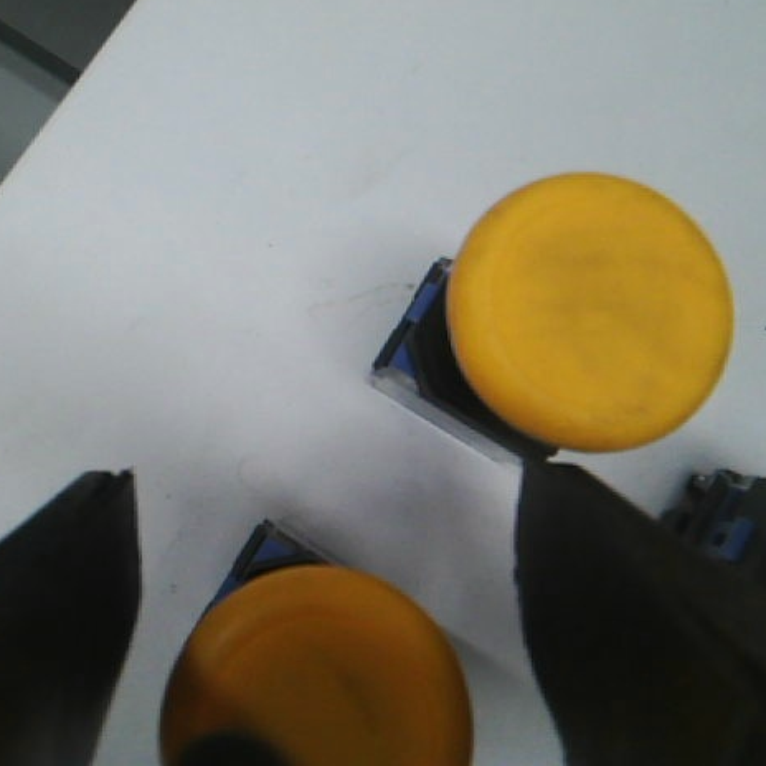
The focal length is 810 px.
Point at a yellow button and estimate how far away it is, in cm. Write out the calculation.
Pixel: (591, 299)
Opposite edges: (448, 312), (732, 312)
Size in the image = 732 − 448 = 284 px
True size ≈ 3.8 cm
Distance from the camera = focal length × true size ÷ size in the image = 810 × 3.8 ÷ 284 = 10.8 cm
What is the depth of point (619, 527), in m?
0.095
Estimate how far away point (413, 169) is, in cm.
19.1
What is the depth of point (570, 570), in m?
0.103
